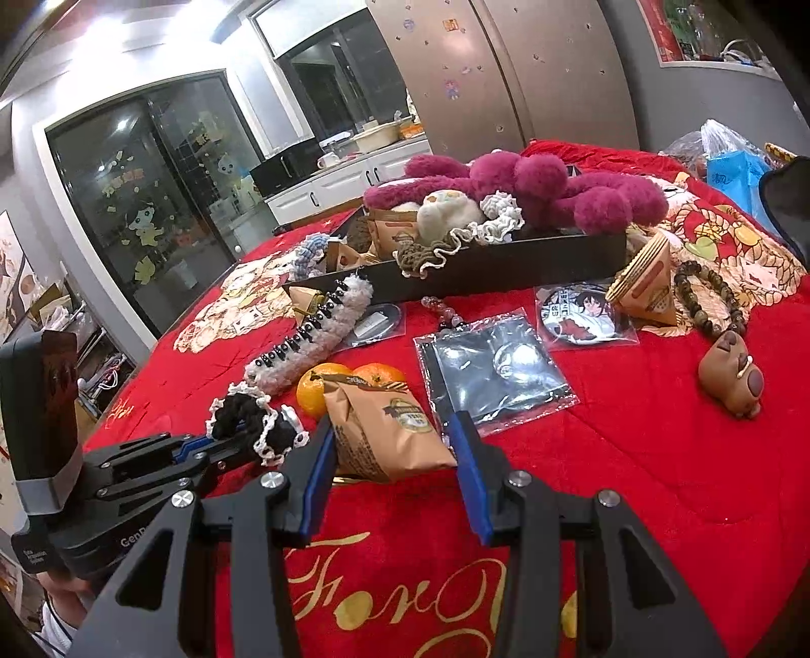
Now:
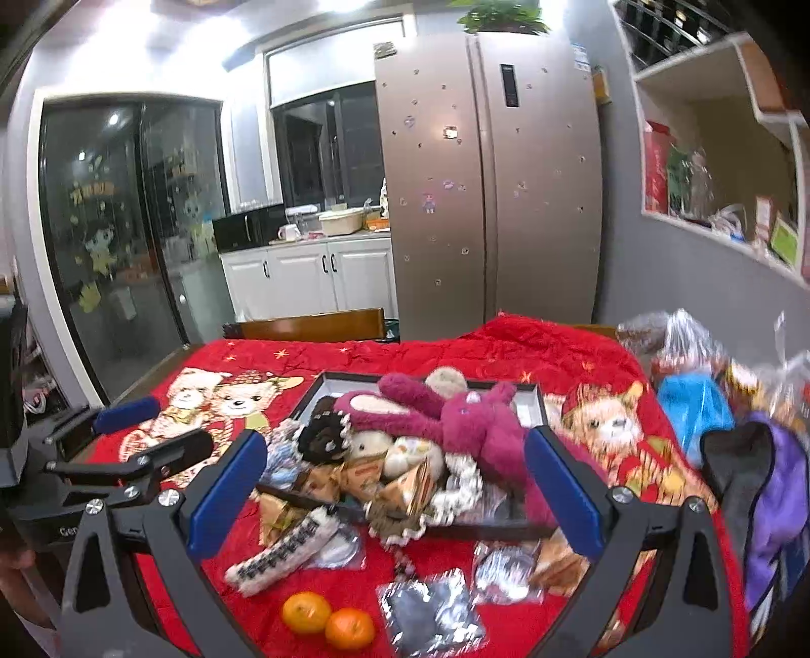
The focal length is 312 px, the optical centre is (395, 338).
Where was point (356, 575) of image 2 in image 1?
[394, 343]
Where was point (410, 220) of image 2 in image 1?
[438, 111]
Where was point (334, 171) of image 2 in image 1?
[358, 99]
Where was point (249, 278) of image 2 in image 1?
[299, 211]
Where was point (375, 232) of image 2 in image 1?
[412, 138]
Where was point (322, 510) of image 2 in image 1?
[351, 276]
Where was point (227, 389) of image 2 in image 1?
[277, 261]
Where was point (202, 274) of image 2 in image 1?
[253, 223]
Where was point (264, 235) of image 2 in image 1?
[304, 170]
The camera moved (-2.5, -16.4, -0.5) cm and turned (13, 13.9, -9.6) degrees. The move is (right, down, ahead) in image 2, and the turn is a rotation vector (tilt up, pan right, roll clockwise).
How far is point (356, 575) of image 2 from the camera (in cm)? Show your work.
Same point in image 1: (394, 343)
Lens distortion: too large to triangulate
Estimated depth ≈ 21.9 cm
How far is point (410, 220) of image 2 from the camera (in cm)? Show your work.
Same point in image 1: (438, 111)
Lens distortion: too large to triangulate
Estimated depth ≈ 120.7 cm
